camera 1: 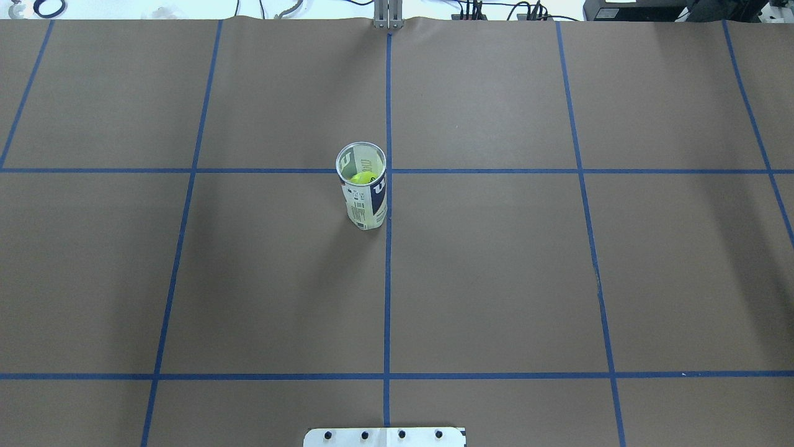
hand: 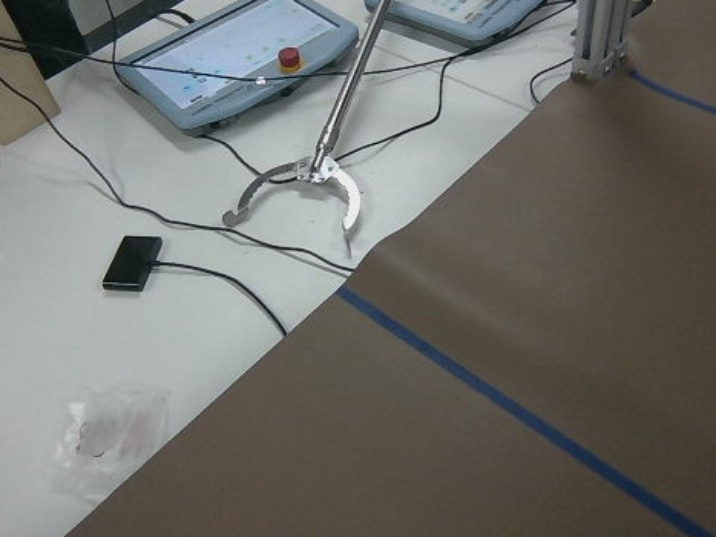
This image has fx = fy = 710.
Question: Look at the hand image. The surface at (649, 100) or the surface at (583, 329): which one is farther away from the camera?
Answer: The surface at (649, 100).

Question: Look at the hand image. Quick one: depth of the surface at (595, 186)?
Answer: About 25.6 inches.

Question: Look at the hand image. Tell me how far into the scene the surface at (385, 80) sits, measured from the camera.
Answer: About 37.5 inches.

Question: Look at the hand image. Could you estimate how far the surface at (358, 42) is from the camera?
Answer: About 39.7 inches.

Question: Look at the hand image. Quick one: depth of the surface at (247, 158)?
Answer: About 34.7 inches.

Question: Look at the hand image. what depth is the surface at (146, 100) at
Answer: About 37.2 inches.

